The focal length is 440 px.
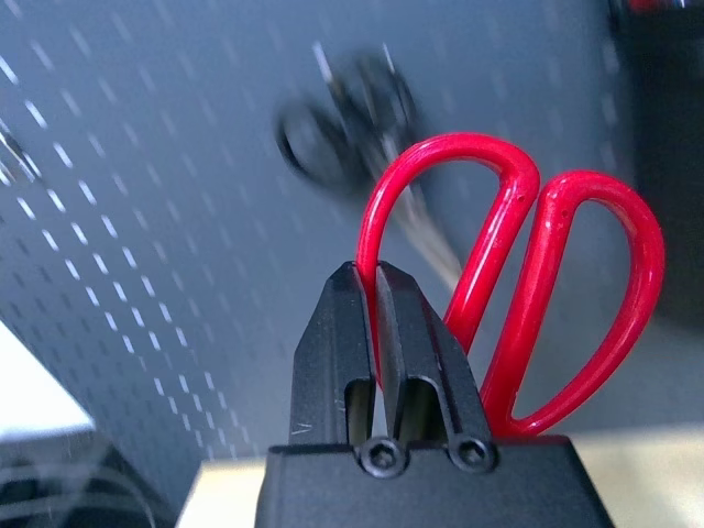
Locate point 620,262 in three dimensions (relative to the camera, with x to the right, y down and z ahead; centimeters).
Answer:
(17.3, -0.2, 27.4)

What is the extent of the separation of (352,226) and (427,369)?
0.202 m

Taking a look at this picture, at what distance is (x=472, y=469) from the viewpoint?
6.4 centimetres

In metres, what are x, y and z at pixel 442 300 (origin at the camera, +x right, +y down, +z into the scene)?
(0.066, 0.025, 0.311)

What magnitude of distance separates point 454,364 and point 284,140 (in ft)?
0.655

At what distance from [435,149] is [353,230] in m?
0.165

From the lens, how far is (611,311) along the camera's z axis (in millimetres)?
292

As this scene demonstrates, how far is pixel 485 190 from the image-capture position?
0.268 meters

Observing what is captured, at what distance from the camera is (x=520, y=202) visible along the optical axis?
0.369ft

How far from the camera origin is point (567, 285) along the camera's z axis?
0.288 meters

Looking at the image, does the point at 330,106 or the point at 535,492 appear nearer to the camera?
the point at 535,492

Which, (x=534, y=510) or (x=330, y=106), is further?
(x=330, y=106)

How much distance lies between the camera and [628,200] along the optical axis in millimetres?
117

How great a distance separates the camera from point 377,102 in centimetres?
23.8

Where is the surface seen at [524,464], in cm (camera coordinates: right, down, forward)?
(2.6, 3.0, 6.4)

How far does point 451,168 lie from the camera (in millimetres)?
264

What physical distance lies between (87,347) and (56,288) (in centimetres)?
5.6

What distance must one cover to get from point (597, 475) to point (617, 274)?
5.85 inches

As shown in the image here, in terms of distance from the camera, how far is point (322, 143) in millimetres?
251

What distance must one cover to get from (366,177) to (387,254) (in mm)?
61
